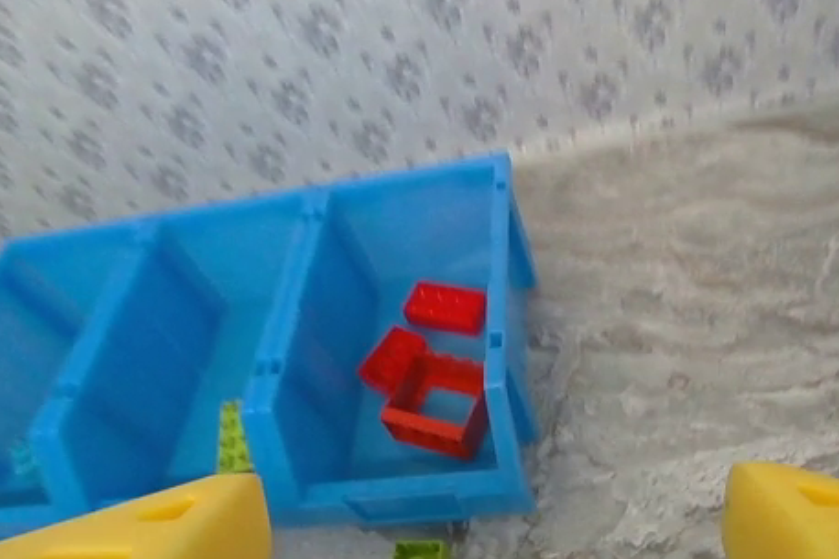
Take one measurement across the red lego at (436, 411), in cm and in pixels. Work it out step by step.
Physical span ≈ 6.7 cm
Endpoints: (426, 448), (453, 357)
Span in the image = √((453 − 426)² + (448 − 357)²) = 95 px
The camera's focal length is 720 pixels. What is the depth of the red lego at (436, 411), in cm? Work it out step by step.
Depth = focal length × physical span ÷ span in the image = 720 × 6.7 ÷ 95 = 50.8 cm
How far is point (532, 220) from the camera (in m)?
0.64
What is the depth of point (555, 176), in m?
0.67
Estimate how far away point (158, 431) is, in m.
0.53
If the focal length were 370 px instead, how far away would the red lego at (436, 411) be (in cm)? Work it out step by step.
Depth = focal length × physical span ÷ span in the image = 370 × 6.7 ÷ 95 = 26.1 cm
